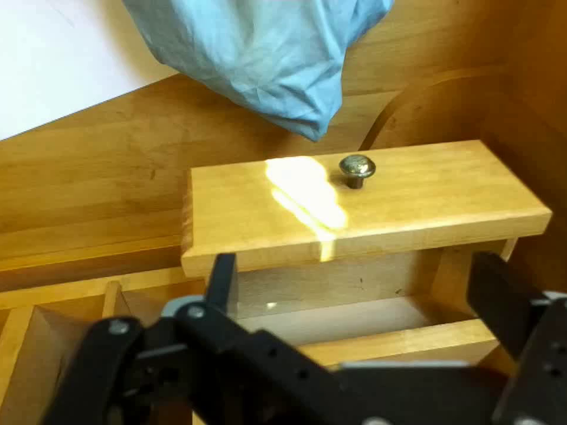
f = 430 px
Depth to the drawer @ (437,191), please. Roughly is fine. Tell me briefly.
Around 26 cm.
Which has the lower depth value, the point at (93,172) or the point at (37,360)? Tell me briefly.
The closer one is the point at (37,360).
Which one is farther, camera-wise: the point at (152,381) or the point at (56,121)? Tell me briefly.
The point at (56,121) is the more distant one.
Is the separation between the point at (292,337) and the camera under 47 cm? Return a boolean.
true
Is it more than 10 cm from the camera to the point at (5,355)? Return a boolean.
true
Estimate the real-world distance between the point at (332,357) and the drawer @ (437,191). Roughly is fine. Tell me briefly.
Just about 13 cm.
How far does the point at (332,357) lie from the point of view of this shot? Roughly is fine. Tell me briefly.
That's 29 cm.
